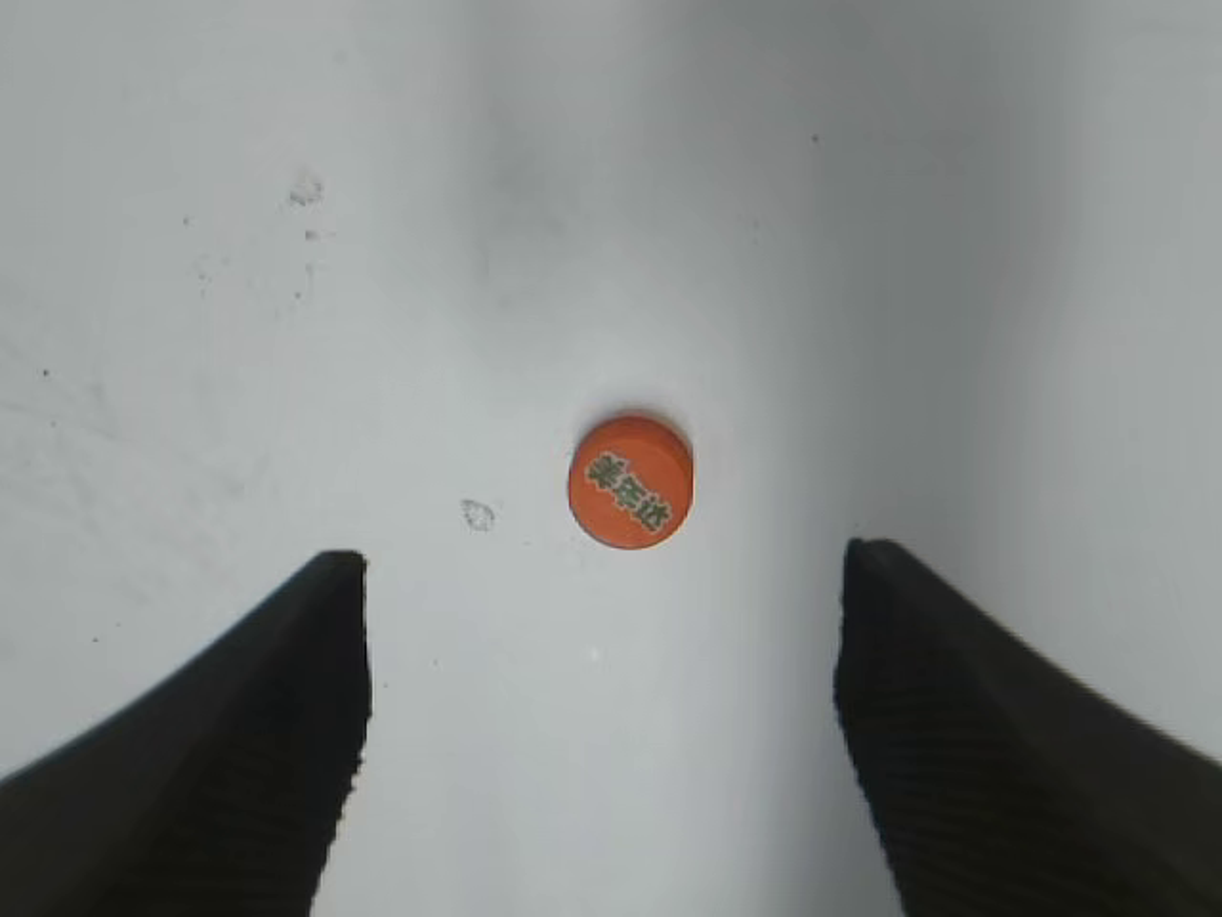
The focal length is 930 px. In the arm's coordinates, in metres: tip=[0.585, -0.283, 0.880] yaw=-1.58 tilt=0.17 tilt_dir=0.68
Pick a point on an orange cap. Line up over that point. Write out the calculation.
Orange cap: pixel (631, 476)
Spot straight below the gripper: (644, 404)
Offset right in the image ~ -0.003 m
Offset up in the image ~ -0.014 m
Image right, in the arm's axes = (cos(yaw), sin(yaw)) = (cos(-1.58), sin(-1.58)) = (-0.009, -1.000)
Image up, in the arm's axes = (-sin(yaw), cos(yaw)) = (1.000, -0.009)
Move = offset right * image right + offset up * image up = -0.003 * (-0.009, -1.000) + (-0.014) * (1.000, -0.009) = (-0.014, 0.003) m
Target = tip + move = (0.585, -0.283) + (-0.014, 0.003) = (0.571, -0.280) m
Length of the move = sqrt((-0.014)**2 + 0.003**2) = 0.014 m
Lined up already (within 0.02 m)? 0.014 < 0.02, so yes
